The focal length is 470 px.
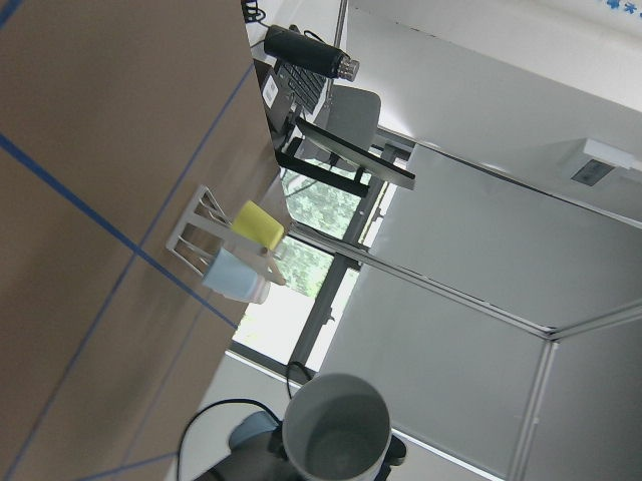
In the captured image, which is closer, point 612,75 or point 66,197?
point 66,197

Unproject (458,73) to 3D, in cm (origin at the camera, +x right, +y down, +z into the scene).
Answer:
(71.0, -87.9, 241.3)

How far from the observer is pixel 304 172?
4.519 ft

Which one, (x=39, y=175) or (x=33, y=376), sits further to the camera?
(x=33, y=376)

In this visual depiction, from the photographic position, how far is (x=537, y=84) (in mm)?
2249

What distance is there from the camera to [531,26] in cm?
224.3

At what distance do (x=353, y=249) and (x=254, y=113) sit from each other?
27.12 inches

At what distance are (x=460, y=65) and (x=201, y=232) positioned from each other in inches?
75.34

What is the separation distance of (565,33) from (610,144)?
0.619 meters

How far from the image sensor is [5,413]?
0.597 metres

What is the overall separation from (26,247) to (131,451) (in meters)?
0.709

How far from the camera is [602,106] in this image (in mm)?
2197

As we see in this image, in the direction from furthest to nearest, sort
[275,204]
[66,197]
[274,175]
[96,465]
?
[275,204] > [274,175] > [96,465] > [66,197]

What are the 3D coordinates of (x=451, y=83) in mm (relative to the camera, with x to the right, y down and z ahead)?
(699, -857, 2503)

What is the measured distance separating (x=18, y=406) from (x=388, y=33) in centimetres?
230.9

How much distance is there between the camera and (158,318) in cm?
91.7

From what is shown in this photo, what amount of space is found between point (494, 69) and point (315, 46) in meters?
1.525

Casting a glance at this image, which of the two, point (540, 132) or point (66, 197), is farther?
point (540, 132)

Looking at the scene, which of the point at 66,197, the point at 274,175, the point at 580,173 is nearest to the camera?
the point at 66,197

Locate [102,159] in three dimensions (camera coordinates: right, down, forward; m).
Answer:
(-0.272, -0.104, 0.581)

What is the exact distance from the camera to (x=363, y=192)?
1.357m

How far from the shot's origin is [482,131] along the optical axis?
2756 mm

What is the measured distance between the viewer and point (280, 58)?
3.700ft
